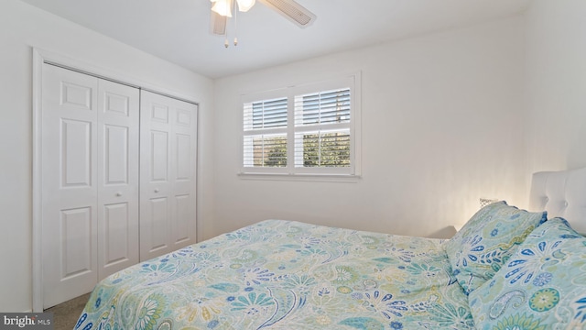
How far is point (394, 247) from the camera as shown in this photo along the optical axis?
1.70 metres

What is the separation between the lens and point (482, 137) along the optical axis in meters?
2.26

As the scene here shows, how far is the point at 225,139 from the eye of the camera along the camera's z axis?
3674mm

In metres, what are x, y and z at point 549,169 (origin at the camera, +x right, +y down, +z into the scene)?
(1.64, 0.03, 1.67)

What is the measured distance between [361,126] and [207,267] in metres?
2.05

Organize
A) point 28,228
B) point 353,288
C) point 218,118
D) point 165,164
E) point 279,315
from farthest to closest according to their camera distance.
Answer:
point 218,118, point 165,164, point 28,228, point 353,288, point 279,315

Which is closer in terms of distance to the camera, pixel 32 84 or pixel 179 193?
pixel 32 84

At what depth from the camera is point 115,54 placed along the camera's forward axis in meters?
2.61

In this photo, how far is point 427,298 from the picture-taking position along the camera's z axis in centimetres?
104

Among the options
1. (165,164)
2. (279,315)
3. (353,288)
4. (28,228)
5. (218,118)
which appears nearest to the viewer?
(279,315)

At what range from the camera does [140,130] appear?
113 inches

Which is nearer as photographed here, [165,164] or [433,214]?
[433,214]

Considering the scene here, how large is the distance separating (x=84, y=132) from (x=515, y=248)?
3.16 metres

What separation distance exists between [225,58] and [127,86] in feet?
3.54

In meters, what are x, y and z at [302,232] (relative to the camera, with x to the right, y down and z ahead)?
(0.08, 0.54, 2.10)

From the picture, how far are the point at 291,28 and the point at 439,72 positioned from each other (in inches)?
55.8

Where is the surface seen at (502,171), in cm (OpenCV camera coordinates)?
(175, 6, 219)

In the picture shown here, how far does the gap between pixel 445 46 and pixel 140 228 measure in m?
3.58

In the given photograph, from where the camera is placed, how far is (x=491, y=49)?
222 centimetres

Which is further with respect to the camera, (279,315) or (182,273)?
(182,273)

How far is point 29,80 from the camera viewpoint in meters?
2.05

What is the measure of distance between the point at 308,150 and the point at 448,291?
2.16 metres

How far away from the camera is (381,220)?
8.76ft
